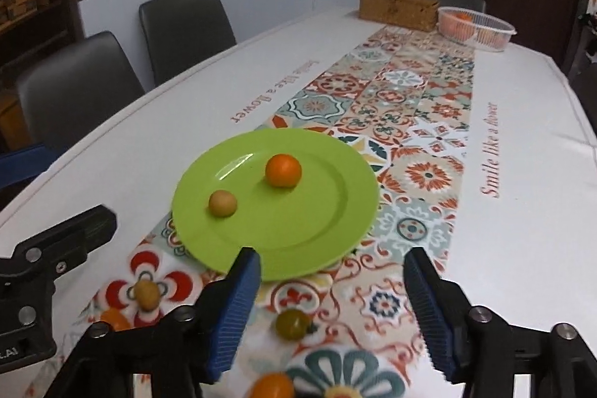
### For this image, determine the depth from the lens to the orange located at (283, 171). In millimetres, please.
I'd estimate 323 millimetres.

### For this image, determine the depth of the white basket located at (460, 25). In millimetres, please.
I'd estimate 775 millimetres.

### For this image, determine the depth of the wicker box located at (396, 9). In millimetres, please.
I'd estimate 887 millimetres.

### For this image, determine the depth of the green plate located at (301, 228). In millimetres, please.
I'd estimate 299 millimetres.

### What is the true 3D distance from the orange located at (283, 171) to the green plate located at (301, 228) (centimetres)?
I'd say 6.3 centimetres.

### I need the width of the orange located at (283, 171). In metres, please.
Something like 0.039 metres.

